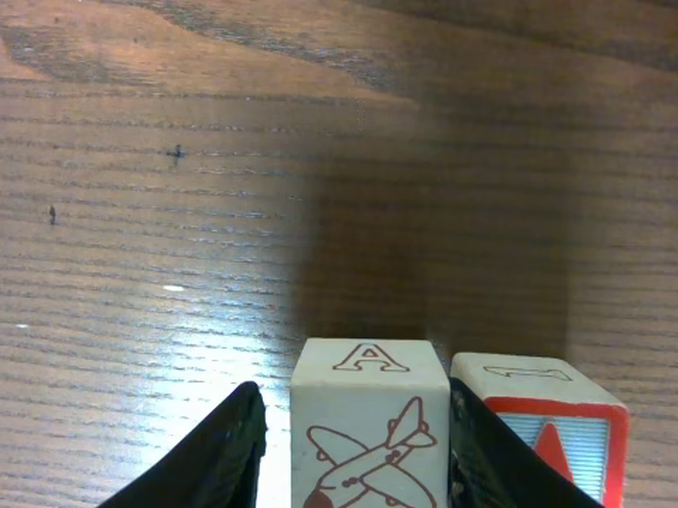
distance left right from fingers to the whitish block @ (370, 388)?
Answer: 0.5 cm right, approximately.
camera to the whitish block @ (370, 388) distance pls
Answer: Depth: 8.5 cm.
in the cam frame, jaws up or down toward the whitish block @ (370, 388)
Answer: Up, in the image.
